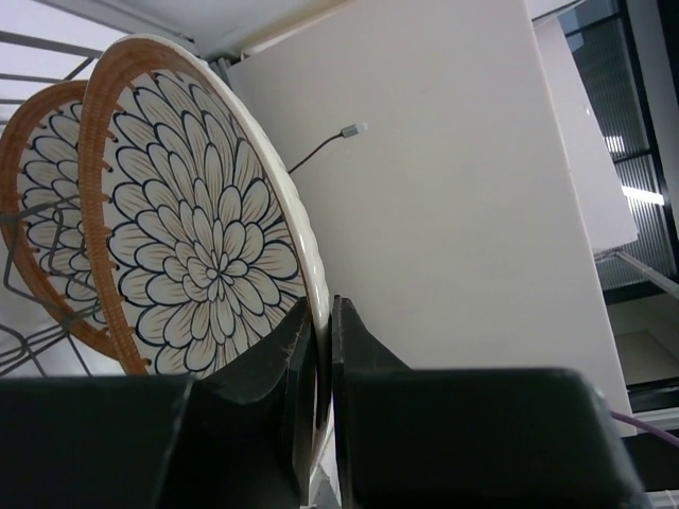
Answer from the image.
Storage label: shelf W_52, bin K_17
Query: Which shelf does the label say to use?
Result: The label says to use shelf W_52.
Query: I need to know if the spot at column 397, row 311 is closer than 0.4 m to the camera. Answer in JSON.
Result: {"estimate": false}
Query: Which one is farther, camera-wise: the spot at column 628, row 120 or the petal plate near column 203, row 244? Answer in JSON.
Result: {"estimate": "spot at column 628, row 120"}
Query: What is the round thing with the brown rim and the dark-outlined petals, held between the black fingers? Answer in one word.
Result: Plate
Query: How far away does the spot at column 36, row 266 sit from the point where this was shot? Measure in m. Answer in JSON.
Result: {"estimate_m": 0.300}
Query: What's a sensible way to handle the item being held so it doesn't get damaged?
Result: Grip it firmly but gently by the rim, and don't let it drop or knock against anything.
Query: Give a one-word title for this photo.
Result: Grasp
